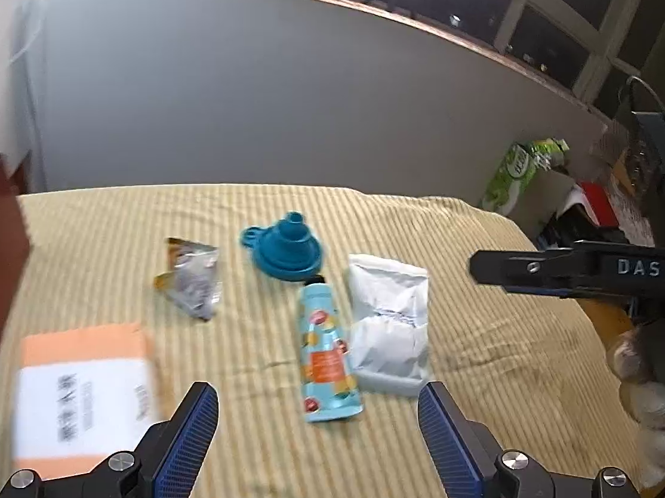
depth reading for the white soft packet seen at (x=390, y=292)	307 millimeters
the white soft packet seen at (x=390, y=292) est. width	61 millimeters
